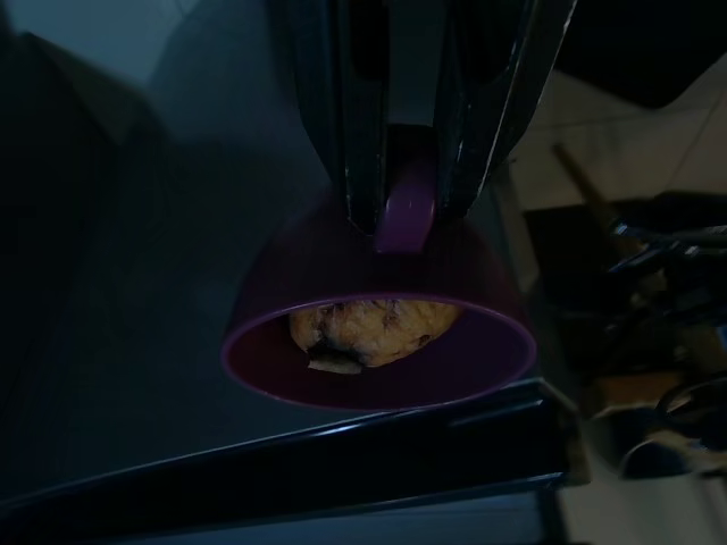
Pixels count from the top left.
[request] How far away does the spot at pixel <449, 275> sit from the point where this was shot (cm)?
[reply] I'd estimate 9.0 centimetres.
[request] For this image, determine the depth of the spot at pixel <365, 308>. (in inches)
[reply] Somewhere near 5.7 inches.
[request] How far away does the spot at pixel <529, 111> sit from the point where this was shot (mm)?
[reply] Its depth is about 71 millimetres.
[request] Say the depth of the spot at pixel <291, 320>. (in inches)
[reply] Estimated at 6.3 inches.
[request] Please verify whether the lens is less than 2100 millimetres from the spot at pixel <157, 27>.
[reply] yes
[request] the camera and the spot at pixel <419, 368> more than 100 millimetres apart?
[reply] yes
